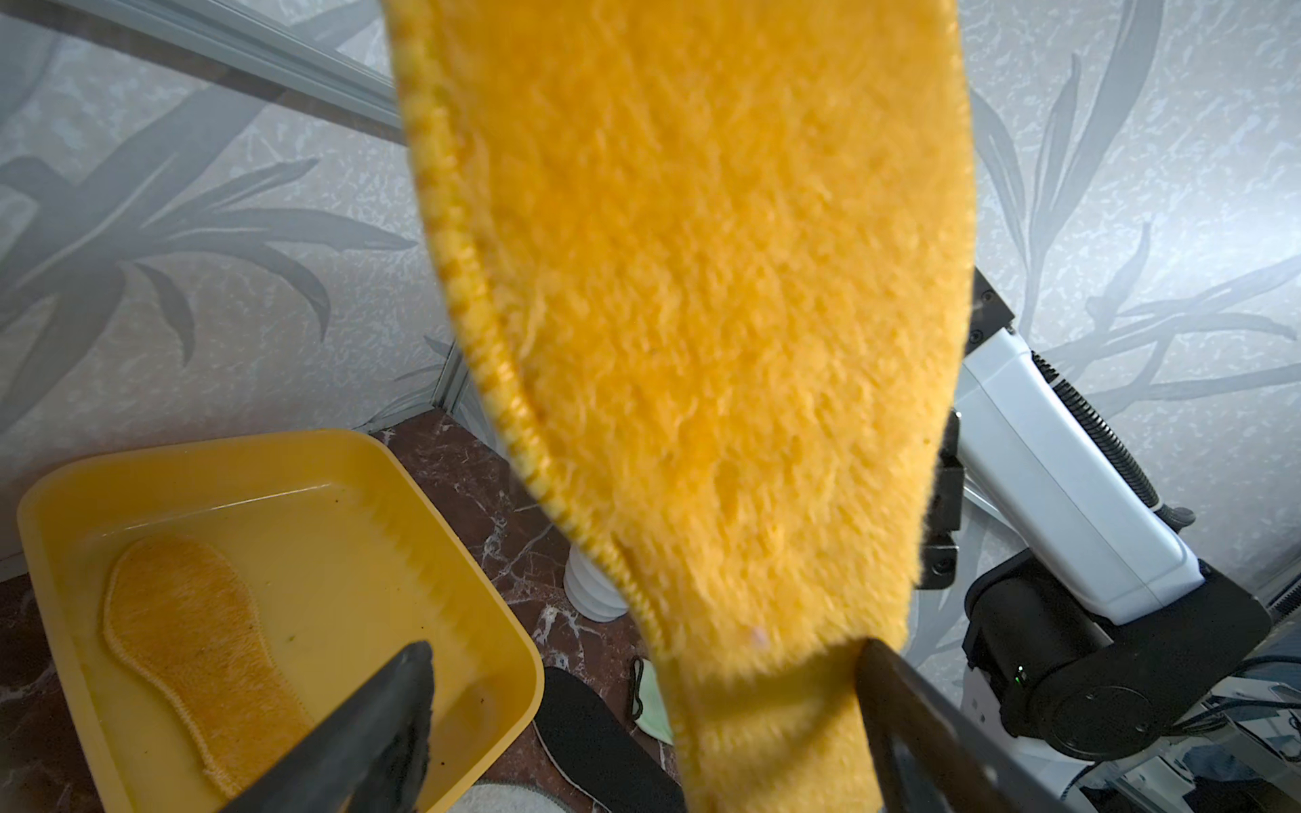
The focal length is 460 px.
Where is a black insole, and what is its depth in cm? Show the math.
Pixel: (598, 755)
Edges: (570, 780), (625, 731)
Apparent size = sqrt((625 - 570)**2 + (780 - 731)**2) = 74 px
Actual size ~ 6.9 cm
Distance = focal length * actual size / apparent size = 460 * 6.9 / 74 = 42.9 cm
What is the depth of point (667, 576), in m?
0.070
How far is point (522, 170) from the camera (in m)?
0.048
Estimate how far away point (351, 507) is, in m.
0.505
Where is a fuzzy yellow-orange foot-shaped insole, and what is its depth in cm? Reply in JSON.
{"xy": [183, 628], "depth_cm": 34.6}
